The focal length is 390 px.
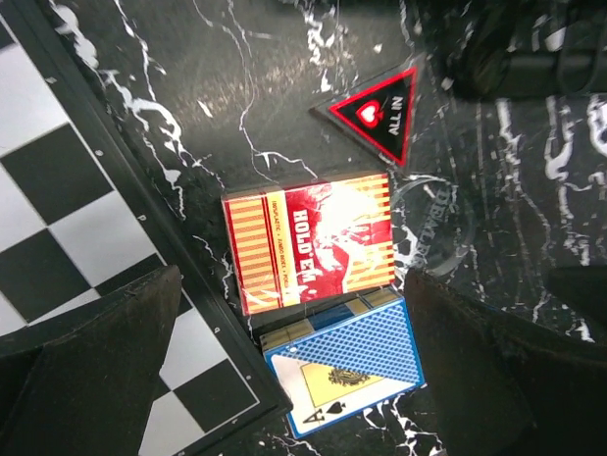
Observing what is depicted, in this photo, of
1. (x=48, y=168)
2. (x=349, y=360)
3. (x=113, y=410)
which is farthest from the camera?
(x=349, y=360)

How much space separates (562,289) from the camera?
0.602ft

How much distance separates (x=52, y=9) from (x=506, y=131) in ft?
0.857

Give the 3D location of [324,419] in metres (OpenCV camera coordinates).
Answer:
(0.013, 0.119, 0.236)

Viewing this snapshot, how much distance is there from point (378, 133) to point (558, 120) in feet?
0.433

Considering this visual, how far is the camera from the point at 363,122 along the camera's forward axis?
21.7cm

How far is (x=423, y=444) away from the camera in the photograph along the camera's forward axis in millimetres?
288

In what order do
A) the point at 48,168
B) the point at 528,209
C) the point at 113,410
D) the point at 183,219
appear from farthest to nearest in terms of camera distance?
the point at 528,209, the point at 183,219, the point at 48,168, the point at 113,410

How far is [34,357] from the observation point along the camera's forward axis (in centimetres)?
6.5

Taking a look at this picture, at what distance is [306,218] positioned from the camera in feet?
0.677

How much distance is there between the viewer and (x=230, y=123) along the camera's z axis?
0.207m

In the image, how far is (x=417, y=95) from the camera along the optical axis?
0.737ft

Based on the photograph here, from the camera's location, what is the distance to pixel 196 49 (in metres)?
0.195

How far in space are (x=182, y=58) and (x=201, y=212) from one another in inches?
3.16

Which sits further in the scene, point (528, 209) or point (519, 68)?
point (528, 209)

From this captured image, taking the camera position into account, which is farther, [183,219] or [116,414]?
[183,219]

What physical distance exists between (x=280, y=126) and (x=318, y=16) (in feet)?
0.202

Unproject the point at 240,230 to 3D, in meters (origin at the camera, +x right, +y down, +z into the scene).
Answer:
(-0.033, 0.002, 0.199)

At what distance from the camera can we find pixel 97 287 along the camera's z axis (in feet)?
0.615

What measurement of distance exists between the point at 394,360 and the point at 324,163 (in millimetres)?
129

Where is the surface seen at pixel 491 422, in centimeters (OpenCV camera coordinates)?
(4.2, 4.3, 8.5)

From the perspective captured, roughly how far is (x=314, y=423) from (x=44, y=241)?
182 millimetres

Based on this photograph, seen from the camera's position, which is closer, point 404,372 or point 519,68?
point 519,68
